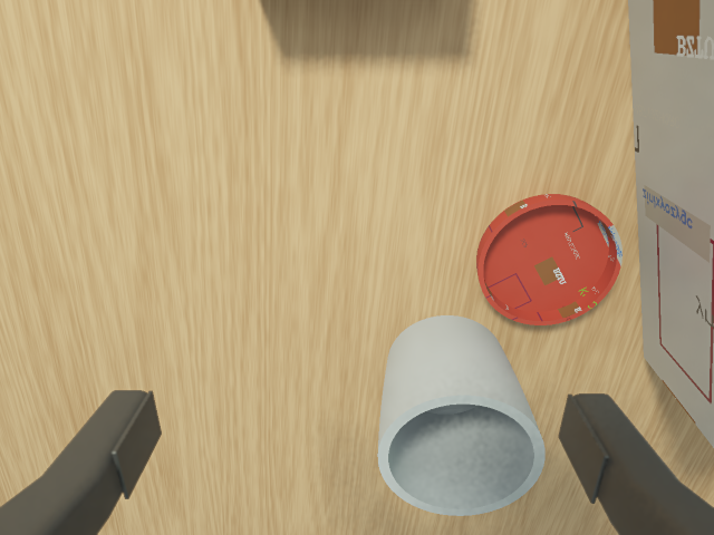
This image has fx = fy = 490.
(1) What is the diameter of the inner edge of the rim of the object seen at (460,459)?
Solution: Approx. 53 millimeters.
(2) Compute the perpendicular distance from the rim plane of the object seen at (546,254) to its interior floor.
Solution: Approx. 7 millimeters.
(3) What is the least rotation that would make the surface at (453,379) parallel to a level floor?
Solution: Approx. 89 deg.
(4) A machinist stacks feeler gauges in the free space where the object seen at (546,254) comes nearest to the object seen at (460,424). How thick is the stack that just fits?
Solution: Approx. 12 millimeters.
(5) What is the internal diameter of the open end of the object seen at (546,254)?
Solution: Approx. 52 millimeters.
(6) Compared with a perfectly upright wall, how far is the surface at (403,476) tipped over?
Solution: Approx. 1 deg.
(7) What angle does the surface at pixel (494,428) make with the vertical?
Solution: Approx. 4 deg.
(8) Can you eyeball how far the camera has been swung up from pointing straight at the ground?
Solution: Approx. 26 deg.
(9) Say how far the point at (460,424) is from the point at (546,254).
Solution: Approx. 88 millimeters.
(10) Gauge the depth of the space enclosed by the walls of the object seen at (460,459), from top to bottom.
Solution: Approx. 50 millimeters.
